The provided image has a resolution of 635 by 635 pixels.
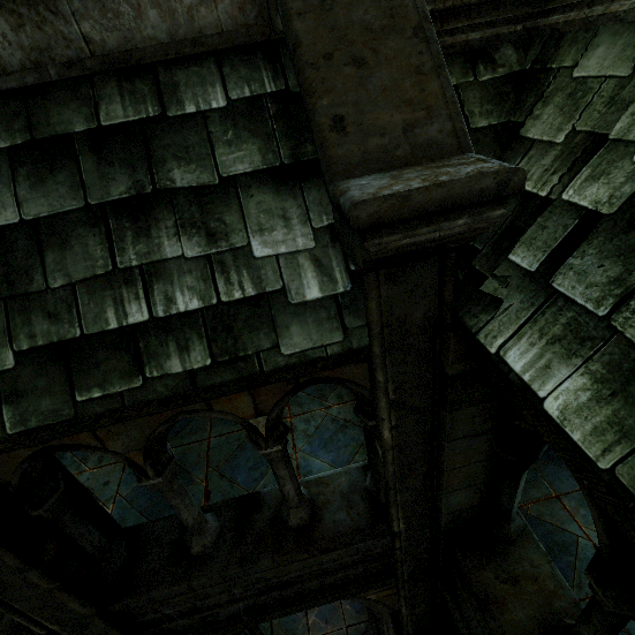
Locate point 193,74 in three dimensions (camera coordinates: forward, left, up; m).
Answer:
(2.41, 0.80, 1.56)

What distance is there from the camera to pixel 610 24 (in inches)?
78.0

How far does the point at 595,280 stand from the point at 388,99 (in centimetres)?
123

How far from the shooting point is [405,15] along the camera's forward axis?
1817 millimetres

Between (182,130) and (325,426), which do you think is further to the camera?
(325,426)

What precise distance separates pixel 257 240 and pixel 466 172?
127 centimetres

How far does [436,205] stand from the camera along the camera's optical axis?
56.5 inches

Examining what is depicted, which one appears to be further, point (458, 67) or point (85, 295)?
point (458, 67)

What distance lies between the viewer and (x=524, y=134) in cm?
229

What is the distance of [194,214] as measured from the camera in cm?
229

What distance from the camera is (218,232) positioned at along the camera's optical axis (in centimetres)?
228

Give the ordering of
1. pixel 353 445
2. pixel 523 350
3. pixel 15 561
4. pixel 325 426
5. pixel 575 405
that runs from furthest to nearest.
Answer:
pixel 325 426
pixel 353 445
pixel 15 561
pixel 523 350
pixel 575 405

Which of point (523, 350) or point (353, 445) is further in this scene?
point (353, 445)

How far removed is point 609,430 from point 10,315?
3.03m

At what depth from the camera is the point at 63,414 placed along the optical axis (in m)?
2.12

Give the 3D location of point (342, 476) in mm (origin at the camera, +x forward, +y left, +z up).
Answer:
(4047, -280, -1765)

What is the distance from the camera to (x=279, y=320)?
87.7 inches

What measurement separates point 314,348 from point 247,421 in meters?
1.01

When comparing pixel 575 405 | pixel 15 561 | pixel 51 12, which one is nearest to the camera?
pixel 575 405

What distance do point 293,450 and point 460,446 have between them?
343 centimetres

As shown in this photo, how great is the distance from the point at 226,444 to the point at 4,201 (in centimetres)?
459

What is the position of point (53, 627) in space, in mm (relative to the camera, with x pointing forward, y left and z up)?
(3210, 2315, -2723)

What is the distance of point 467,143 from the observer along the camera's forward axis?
173 centimetres
